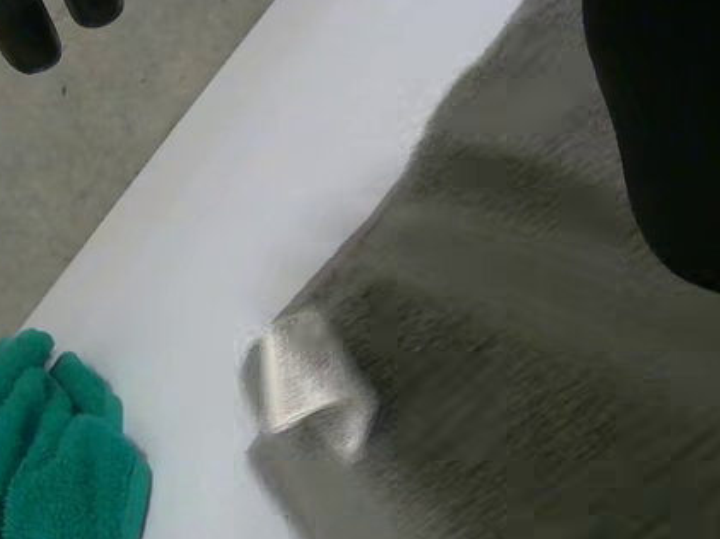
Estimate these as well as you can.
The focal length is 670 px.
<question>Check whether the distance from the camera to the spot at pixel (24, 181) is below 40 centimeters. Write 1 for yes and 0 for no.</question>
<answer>0</answer>
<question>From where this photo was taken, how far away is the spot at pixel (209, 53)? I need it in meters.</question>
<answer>around 0.621 meters</answer>
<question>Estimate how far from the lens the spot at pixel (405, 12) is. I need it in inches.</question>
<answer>around 14.4 inches</answer>
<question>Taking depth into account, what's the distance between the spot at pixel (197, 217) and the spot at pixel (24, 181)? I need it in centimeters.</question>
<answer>around 26.2 centimeters</answer>
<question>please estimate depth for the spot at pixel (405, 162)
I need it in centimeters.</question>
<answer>around 27.8 centimeters</answer>
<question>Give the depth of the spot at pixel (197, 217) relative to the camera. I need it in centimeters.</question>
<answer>around 42.1 centimeters</answer>
